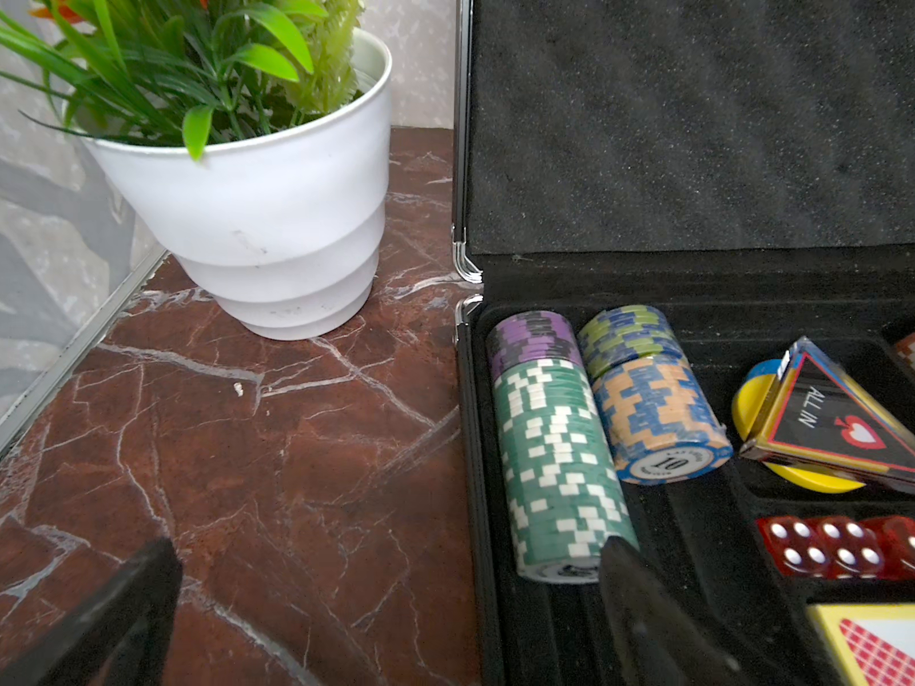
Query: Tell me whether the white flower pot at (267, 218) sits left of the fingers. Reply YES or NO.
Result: YES
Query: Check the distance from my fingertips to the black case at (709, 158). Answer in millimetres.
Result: 207mm
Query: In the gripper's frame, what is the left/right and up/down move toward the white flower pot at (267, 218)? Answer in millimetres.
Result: left 52mm, then up 62mm
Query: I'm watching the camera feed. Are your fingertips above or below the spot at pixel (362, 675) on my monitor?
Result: above
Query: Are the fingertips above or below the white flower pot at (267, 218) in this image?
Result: below
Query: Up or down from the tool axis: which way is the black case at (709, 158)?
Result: up
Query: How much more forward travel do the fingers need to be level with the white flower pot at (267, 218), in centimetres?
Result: 8.4cm
